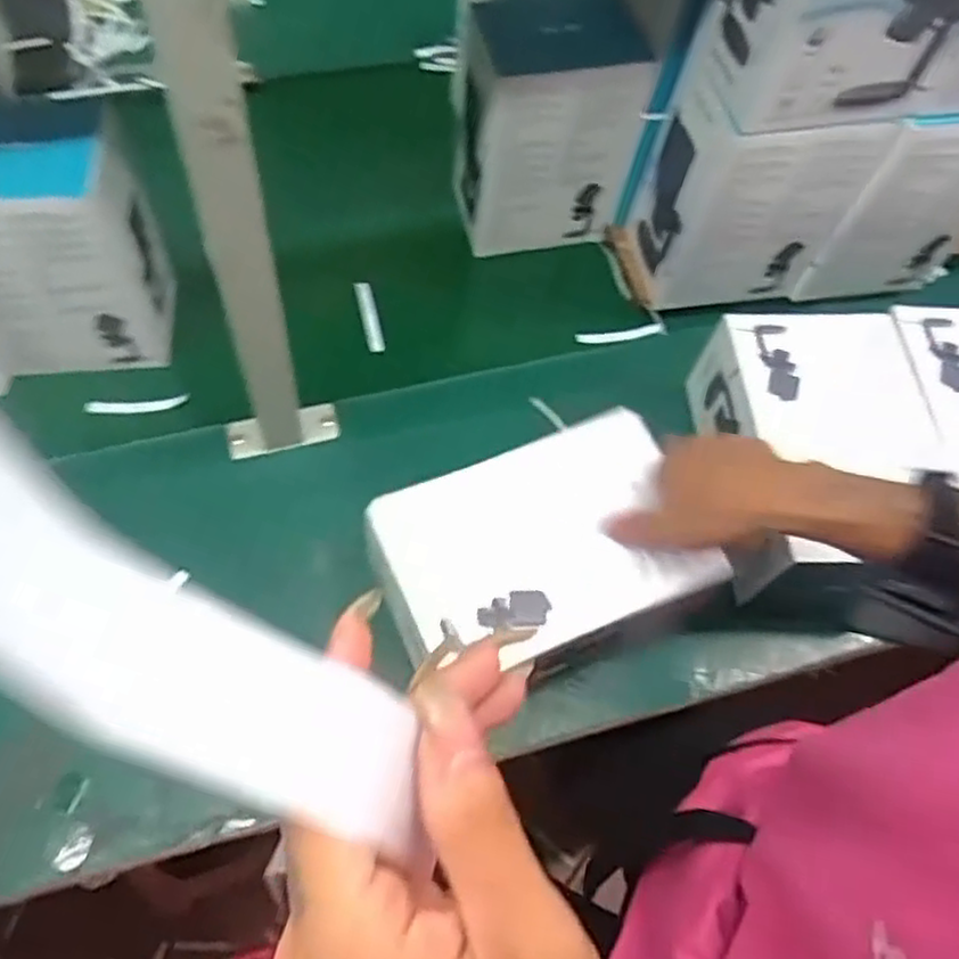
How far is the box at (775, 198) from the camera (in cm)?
76.4
